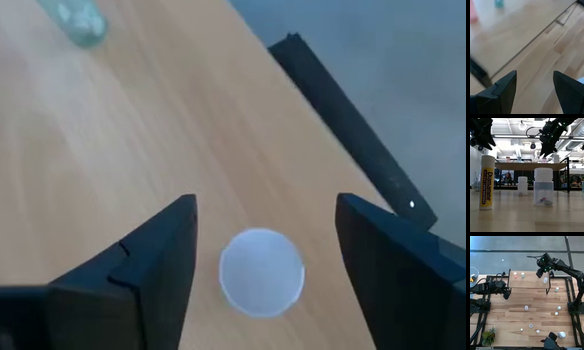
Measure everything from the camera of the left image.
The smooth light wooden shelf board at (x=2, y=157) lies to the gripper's left.
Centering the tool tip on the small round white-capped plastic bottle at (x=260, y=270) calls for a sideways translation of 0.4 cm left.
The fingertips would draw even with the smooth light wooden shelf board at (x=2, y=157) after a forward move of 8.1 cm.
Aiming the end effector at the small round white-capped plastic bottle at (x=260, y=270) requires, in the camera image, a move down.
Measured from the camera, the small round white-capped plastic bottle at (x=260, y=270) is 11.2 cm away.
